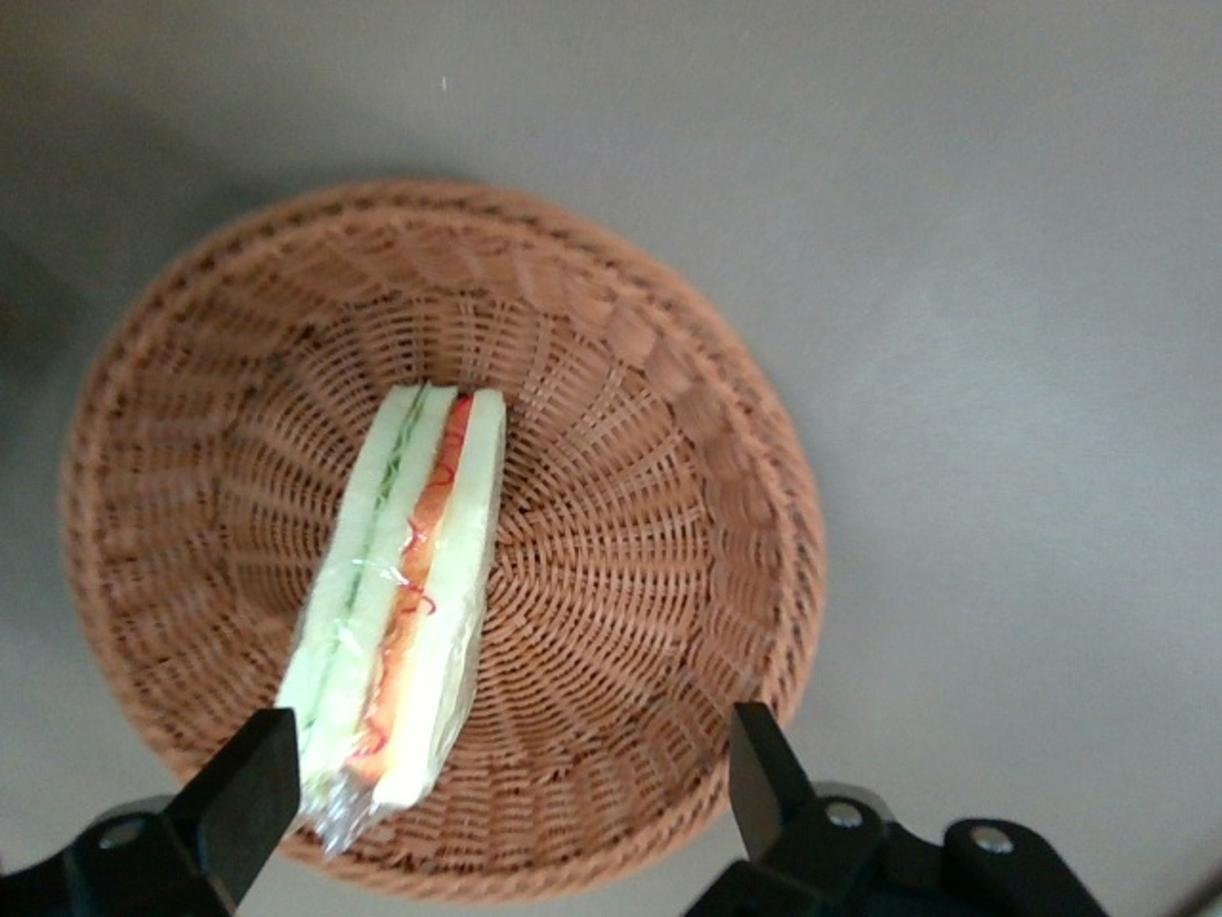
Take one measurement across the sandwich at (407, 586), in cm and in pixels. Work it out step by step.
Actual size ≈ 15.9 cm
Edge pixels: (328, 855), (465, 393)
Apparent size = √((465 − 328)² + (855 − 393)²) = 482 px
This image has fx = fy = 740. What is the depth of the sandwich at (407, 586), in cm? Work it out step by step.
Depth = focal length × actual size / apparent size = 740 × 15.9 / 482 = 24.4 cm
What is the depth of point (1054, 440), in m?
0.304
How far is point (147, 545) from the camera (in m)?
0.306
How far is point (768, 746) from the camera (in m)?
0.128
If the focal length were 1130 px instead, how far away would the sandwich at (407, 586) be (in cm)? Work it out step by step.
Depth = focal length × actual size / apparent size = 1130 × 15.9 / 482 = 37.3 cm
